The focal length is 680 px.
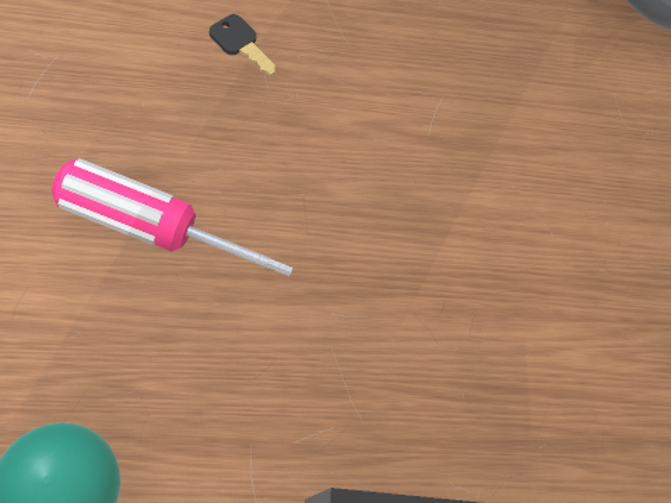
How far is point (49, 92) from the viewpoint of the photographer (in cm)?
29.7

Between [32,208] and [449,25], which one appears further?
[449,25]

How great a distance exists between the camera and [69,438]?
210 mm

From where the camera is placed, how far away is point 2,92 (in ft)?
0.957

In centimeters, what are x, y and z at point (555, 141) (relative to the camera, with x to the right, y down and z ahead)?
(10.8, -5.4, 34.3)

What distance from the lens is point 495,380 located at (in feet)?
0.937

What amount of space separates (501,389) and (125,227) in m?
0.165

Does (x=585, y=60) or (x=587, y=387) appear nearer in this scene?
(x=587, y=387)

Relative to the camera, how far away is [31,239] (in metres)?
0.268

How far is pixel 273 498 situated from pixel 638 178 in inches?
9.16

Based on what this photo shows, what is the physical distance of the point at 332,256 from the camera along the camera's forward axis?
293 mm

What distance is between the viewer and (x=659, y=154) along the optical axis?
13.91 inches

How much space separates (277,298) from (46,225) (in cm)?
9.8

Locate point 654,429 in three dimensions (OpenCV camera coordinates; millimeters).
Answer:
(132, 74, 292)

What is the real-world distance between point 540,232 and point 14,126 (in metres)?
0.238

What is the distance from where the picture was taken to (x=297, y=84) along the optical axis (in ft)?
1.068

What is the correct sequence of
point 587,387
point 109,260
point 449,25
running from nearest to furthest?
1. point 109,260
2. point 587,387
3. point 449,25
